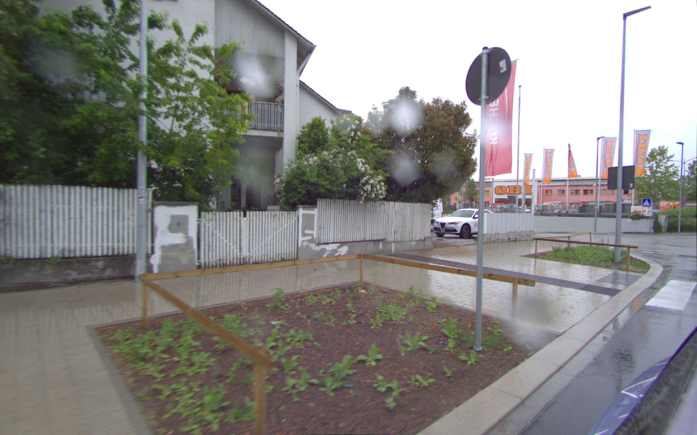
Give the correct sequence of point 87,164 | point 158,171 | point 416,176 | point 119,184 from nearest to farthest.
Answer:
point 87,164
point 119,184
point 158,171
point 416,176

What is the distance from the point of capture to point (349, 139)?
1046 cm

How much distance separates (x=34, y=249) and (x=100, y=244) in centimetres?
93

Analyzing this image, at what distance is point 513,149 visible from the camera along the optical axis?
647 inches

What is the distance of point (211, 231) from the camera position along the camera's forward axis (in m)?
7.75

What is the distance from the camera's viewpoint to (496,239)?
16.8 m

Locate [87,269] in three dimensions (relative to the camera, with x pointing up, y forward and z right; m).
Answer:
(-0.94, 6.30, -4.49)

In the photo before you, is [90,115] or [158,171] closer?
[90,115]

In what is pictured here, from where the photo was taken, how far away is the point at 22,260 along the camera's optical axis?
5.91m

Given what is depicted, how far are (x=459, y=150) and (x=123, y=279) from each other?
31.9ft

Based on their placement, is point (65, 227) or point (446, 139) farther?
point (446, 139)

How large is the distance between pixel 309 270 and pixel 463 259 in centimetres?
494

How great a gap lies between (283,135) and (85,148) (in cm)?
627

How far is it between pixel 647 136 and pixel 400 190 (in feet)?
119

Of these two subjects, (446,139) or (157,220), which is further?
(446,139)

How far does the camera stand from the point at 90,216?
20.9ft

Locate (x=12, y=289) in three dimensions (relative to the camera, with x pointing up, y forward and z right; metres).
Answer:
(-1.16, 5.65, -5.20)

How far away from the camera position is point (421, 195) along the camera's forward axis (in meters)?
12.9

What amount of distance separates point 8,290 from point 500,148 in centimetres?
1714

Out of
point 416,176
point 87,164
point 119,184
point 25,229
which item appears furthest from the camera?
point 416,176

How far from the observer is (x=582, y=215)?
41.7 m

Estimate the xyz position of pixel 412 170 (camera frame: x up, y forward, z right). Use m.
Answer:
(1.53, 13.43, 2.56)

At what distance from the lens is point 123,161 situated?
7.53 metres
